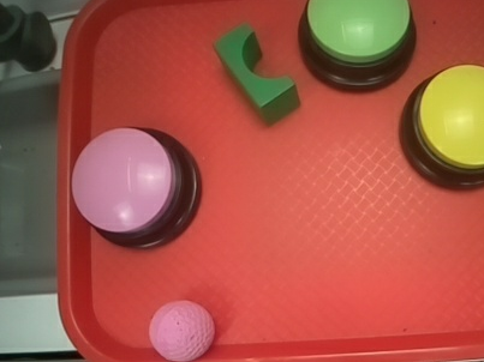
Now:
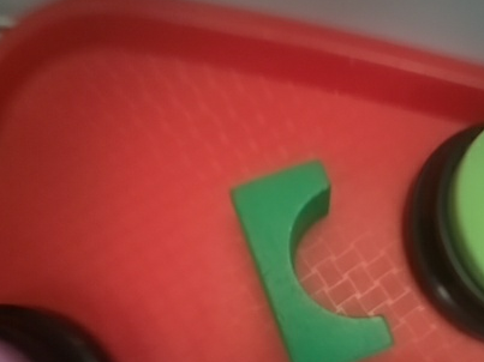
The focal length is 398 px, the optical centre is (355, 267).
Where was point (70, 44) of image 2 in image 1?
[117, 14]
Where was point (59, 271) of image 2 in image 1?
[147, 113]
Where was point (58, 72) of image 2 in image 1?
[115, 29]
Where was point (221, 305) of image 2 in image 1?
[224, 105]
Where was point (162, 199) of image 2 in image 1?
[184, 69]
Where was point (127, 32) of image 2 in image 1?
[144, 0]
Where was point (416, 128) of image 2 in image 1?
[293, 2]
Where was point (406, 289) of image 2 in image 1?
[306, 75]
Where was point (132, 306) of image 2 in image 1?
[185, 117]
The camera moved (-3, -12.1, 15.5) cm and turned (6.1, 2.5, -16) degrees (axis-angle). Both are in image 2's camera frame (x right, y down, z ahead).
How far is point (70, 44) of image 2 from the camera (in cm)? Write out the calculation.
Same point in image 1: (117, 14)
Lens distortion: too large to triangulate
Estimated depth ≈ 13.7 cm
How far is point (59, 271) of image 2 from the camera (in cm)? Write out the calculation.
Same point in image 1: (147, 113)
Lens distortion: too large to triangulate
Estimated depth ≈ 12.8 cm
